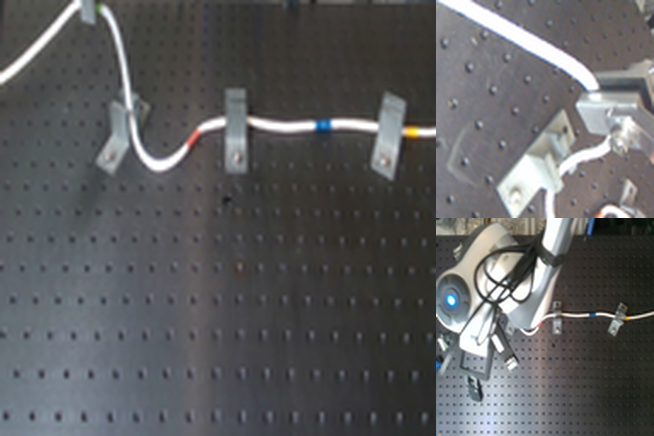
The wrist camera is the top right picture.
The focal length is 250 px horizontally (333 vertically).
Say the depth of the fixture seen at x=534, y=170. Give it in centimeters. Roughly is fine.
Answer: 23 centimeters.
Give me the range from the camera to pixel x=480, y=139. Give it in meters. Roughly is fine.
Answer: 0.20 meters.
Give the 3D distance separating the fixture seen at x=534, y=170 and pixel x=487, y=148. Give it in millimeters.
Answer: 47 millimeters.
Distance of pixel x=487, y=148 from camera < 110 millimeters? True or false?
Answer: False.
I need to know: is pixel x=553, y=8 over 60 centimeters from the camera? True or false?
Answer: False.
